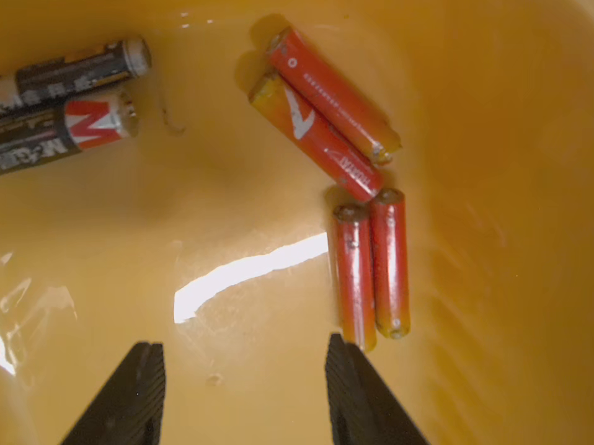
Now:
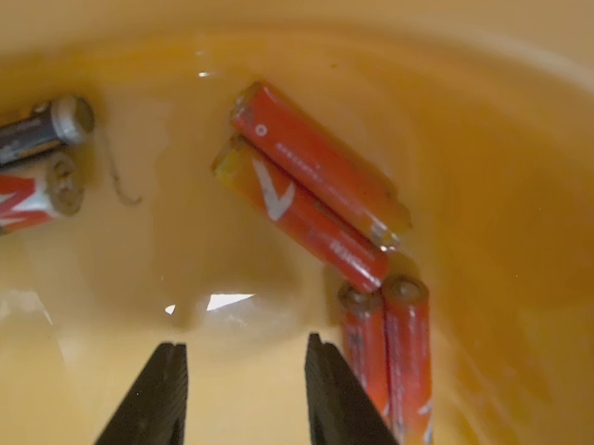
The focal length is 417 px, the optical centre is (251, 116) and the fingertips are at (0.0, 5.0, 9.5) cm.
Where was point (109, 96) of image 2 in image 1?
[161, 44]
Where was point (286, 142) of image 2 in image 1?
[311, 73]
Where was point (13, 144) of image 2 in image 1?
[88, 74]
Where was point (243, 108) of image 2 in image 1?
[279, 44]
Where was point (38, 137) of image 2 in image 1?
[111, 68]
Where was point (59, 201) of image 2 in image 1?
[127, 123]
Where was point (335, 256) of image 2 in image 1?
[343, 171]
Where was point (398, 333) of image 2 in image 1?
[382, 235]
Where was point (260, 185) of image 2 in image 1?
[289, 108]
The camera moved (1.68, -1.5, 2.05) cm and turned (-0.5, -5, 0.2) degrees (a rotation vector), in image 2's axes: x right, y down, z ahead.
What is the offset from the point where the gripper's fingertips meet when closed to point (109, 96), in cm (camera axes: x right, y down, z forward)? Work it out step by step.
In image 1: (161, 44)
Lens distortion: small
With the camera's turn undone = (161, 44) rotated by (0.5, 5, -0.2) degrees = (198, 42)
Parallax in x = 198 - 109 = 89 px
Pixels from centre = 198 - 251 = -53 px
Depth = (focal length * move right - pixels from centre * move ahead) / parallax = (417 * 1.68 - (-53) * 2.05) / 89 = (700.56 - (-108.65)) / 89 = 809.21 / 89 = 9.1 cm
Right of the camera = (x - centre x) * depth / focal length = (109 - 251) * 9.1 / 417 = -3.1 cm
Down from the camera = (y - centre y) * depth / focal length = (96 - 116) * 9.1 / 417 = -0.4 cm
Offset = (right, down, depth) - fingertips = (-3.1, -0.4, 9.1) - (0.0, 5.0, 9.5) = (-3.1, -5.4, -0.4) cm
If I closed now, would that point be between the fingertips? no
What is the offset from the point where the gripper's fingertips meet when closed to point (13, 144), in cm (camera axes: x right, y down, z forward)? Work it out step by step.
In image 1: (88, 74)
Lens distortion: small
With the camera's turn undone = (88, 74) rotated by (0.5, 5, -0.2) degrees = (128, 72)
Parallax in x = 128 - 13 = 115 px
Pixels from centre = 128 - 251 = -123 px
Depth = (focal length * move right - pixels from centre * move ahead) / parallax = (417 * 1.68 - (-123) * 2.05) / 115 = (700.56 - (-252.15)) / 115 = 952.71 / 115 = 8.3 cm
Right of the camera = (x - centre x) * depth / focal length = (13 - 251) * 8.3 / 417 = -4.7 cm
Down from the camera = (y - centre y) * depth / focal length = (144 - 116) * 8.3 / 417 = 0.6 cm
Offset = (right, down, depth) - fingertips = (-4.7, 0.6, 8.3) - (0.0, 5.0, 9.5) = (-4.7, -4.4, -1.2) cm
If I closed now, would that point be between the fingertips? no
